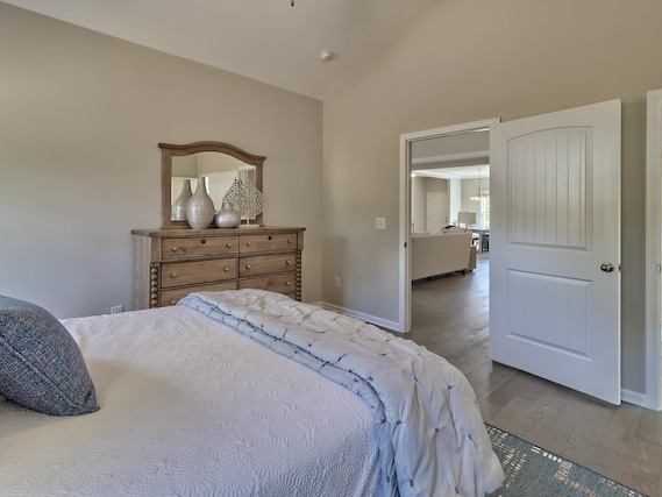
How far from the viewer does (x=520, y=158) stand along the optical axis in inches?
109

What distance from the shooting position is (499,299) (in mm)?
2978

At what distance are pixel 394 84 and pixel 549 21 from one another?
56.5 inches

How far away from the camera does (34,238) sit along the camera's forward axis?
2687mm

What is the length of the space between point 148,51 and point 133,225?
1.47 meters

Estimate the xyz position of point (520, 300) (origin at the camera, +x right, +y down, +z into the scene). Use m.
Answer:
(1.45, 0.40, 2.84)

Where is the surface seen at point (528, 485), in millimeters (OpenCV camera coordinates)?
(875, 1050, 1644)

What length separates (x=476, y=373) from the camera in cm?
284

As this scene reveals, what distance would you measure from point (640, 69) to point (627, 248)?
112 cm

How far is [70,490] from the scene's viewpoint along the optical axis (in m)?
0.66

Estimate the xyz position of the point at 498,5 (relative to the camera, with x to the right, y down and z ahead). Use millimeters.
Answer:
(1331, -1932, 2952)

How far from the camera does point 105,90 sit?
2.95 metres

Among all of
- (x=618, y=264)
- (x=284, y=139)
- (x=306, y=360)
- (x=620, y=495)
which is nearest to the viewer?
(x=306, y=360)

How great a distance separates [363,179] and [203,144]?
1.70m

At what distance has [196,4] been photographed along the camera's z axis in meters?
2.87

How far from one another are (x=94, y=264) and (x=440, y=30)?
356 cm

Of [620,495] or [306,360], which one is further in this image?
[620,495]

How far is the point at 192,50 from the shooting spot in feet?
10.8

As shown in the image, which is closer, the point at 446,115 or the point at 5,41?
the point at 5,41

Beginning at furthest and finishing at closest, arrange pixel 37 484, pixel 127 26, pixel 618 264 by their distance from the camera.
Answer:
pixel 127 26 → pixel 618 264 → pixel 37 484

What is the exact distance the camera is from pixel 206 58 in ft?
11.3

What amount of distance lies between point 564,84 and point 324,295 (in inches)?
127

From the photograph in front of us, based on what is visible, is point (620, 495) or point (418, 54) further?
point (418, 54)
